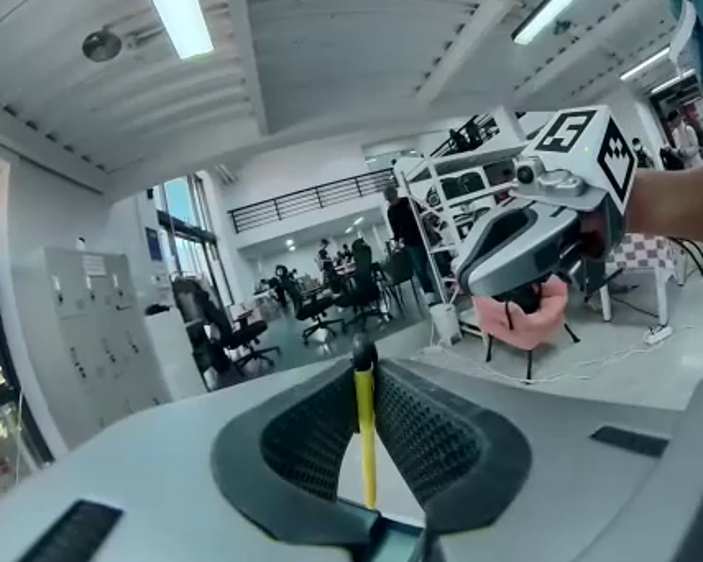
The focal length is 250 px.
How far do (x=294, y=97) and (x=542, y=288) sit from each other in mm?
3722

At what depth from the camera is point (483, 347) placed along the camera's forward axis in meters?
2.89

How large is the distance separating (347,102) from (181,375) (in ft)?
13.88

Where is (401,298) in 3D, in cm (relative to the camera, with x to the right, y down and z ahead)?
(101.0, 36.2, 496.3)

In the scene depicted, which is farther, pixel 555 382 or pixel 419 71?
pixel 419 71

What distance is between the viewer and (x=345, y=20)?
157.8cm

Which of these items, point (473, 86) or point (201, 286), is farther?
point (201, 286)

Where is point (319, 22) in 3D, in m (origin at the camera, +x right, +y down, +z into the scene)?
(-0.339, -2.358, 1.531)

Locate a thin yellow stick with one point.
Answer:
(365,434)

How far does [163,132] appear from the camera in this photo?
7.528 feet

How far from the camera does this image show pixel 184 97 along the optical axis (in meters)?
1.91

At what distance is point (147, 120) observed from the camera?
197.5 cm

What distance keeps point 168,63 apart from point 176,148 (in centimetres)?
140.2

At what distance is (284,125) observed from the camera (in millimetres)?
2850

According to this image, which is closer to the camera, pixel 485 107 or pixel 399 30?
pixel 399 30

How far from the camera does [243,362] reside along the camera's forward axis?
4.12 metres

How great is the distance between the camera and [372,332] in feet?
12.70

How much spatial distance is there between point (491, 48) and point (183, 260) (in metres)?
7.73
